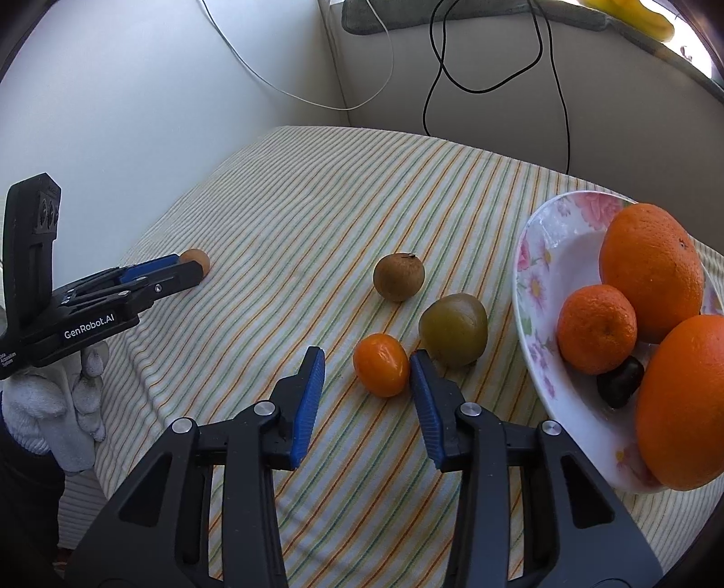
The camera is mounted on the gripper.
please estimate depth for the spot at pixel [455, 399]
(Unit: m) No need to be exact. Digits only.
0.08

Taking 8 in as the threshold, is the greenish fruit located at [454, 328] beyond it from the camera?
No

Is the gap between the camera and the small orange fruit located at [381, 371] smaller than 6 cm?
No

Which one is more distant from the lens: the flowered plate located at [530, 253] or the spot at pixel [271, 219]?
spot at pixel [271, 219]

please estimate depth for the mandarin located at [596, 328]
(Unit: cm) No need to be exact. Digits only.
8

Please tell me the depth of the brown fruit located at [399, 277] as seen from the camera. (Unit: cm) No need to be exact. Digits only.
14

